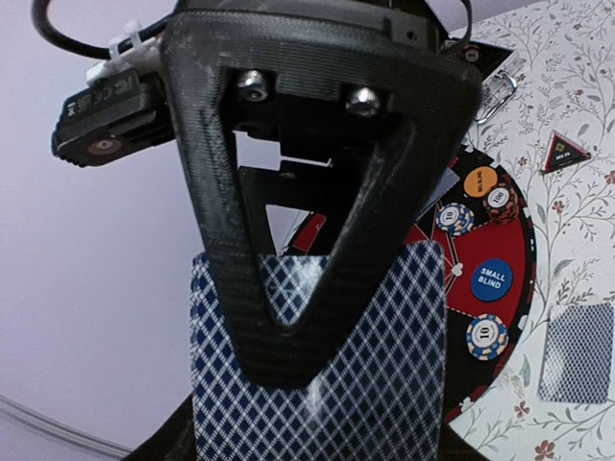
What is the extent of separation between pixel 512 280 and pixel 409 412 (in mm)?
292

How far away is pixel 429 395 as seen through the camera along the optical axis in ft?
0.212

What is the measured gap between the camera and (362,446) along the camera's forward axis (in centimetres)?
6.4

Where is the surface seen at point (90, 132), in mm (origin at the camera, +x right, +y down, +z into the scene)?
(-81, -36, 103)

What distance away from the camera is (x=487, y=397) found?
24.5 cm

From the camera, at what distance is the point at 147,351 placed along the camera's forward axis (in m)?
0.536

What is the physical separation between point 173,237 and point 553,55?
28.75 inches

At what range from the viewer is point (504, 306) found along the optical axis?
0.280 meters

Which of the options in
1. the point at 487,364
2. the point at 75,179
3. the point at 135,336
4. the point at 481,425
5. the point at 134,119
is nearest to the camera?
the point at 134,119

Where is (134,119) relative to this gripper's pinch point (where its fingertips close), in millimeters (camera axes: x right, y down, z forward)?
(-65, -92, 15)

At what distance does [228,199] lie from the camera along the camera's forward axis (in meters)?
0.060

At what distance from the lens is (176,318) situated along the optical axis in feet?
1.869

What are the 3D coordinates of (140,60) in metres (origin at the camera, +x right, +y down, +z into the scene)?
(-0.062, -0.063, 0.103)

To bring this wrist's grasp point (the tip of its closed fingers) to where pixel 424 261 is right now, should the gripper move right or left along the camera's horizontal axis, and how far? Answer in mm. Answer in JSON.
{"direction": "right", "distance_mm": 26}

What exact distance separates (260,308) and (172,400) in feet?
2.125

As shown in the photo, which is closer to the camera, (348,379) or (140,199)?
(348,379)

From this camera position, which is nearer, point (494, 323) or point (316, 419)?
point (316, 419)

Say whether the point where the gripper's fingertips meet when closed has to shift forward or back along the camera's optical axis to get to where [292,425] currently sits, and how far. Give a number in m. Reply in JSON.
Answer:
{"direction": "back", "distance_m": 0.028}

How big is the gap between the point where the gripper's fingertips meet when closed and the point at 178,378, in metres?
0.590

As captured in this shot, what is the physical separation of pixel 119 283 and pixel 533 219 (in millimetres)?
629

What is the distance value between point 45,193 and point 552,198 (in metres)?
0.736

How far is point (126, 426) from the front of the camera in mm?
499

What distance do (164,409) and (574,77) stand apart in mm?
912

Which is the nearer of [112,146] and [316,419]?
[316,419]

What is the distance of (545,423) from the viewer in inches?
7.49

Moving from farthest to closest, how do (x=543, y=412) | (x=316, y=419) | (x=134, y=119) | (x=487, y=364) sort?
(x=487, y=364), (x=543, y=412), (x=134, y=119), (x=316, y=419)

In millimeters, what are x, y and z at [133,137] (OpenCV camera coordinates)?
(-72, -37, 122)
